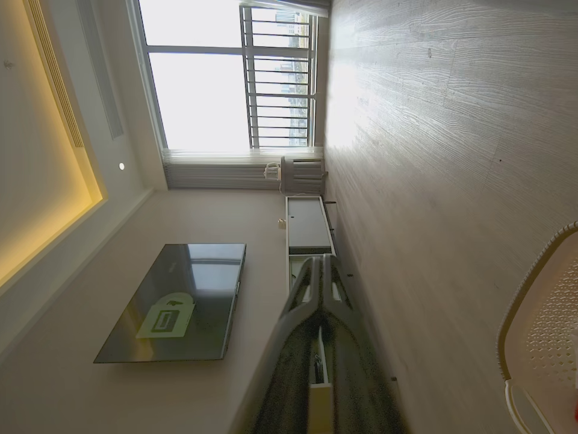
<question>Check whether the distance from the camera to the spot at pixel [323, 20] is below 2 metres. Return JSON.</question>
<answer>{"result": false}</answer>
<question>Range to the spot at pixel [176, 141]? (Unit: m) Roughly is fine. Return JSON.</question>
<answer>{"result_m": 4.2}</answer>
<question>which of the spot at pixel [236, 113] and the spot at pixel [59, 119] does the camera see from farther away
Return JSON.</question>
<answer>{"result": "spot at pixel [236, 113]"}</answer>
